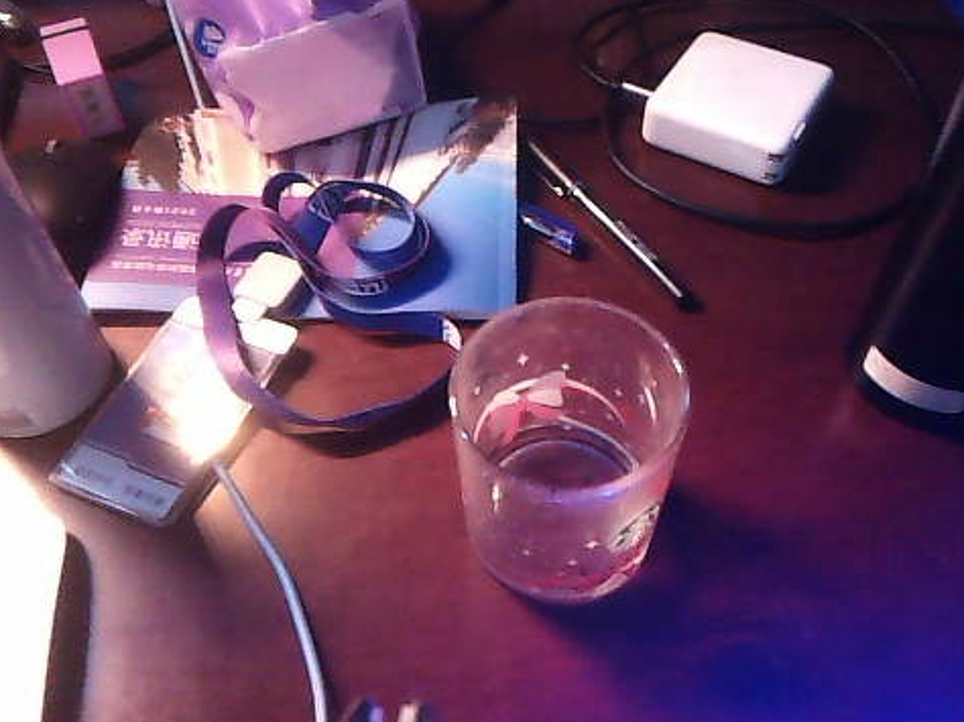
<question>If someone behind the camera can't find the purple tissue pack at (x=314, y=23), should I say check to the left or right of the white power adapter at (x=739, y=100)?</question>
<answer>Left</answer>
<question>Sorting the lanyard at (x=322, y=234) and the purple tissue pack at (x=314, y=23) by pixel row counted from the top, smallest first, which ends up first in the list: the lanyard at (x=322, y=234) or the purple tissue pack at (x=314, y=23)?</question>
<answer>The purple tissue pack</answer>
<question>To make space for a caption beside the white power adapter at (x=739, y=100), away from the purple tissue pack at (x=314, y=23), should the image be padded on the left or right edge?</question>
<answer>Right</answer>
<question>If the robot kept only the left half of the image, would the lanyard at (x=322, y=234) still be visible?</question>
<answer>Yes</answer>
<question>With y measured downward from the top of the image, whose center has the higher y number, the pen at (x=619, y=234) or the purple tissue pack at (x=314, y=23)?</question>
<answer>The pen</answer>
